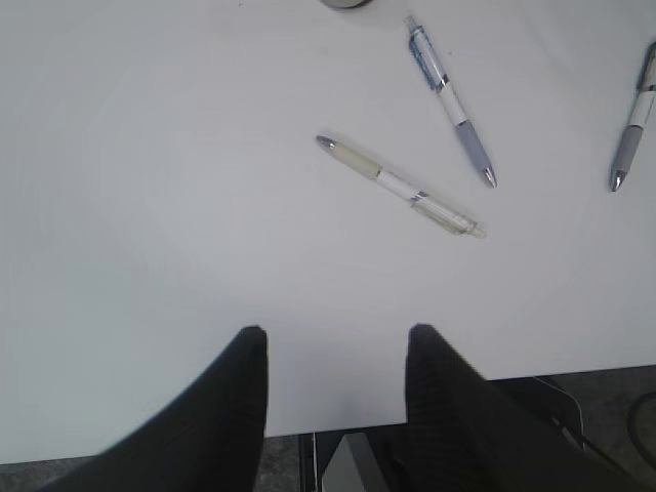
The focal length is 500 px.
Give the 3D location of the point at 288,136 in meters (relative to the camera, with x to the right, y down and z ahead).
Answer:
(-0.030, -0.070, 0.381)

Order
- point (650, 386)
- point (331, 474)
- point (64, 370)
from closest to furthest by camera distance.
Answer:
point (64, 370) → point (331, 474) → point (650, 386)

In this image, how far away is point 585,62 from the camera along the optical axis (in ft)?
1.34

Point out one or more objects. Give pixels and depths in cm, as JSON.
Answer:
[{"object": "desk", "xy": [155, 205], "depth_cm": 36.6}, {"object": "blue-grey pen", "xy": [450, 100], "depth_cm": 39.0}, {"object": "cream pen", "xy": [399, 185], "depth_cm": 37.8}]

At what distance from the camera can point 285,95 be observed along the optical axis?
38.4 centimetres

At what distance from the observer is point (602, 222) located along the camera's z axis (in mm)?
398

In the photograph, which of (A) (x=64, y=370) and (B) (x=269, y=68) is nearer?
(A) (x=64, y=370)

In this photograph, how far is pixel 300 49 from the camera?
389 millimetres

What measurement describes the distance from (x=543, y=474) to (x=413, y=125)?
1.143 ft

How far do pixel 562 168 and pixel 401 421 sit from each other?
231 millimetres

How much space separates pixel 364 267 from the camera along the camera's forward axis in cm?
37.8

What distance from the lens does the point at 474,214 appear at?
0.39 metres

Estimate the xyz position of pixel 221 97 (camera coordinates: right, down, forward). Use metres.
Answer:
(-0.080, -0.099, 0.379)

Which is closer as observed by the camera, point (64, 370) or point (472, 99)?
point (64, 370)

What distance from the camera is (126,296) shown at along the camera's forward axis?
35.9 centimetres

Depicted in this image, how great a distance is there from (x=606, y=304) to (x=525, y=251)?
74mm

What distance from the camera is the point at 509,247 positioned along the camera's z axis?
1.279ft

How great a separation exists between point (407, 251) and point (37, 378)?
0.902ft
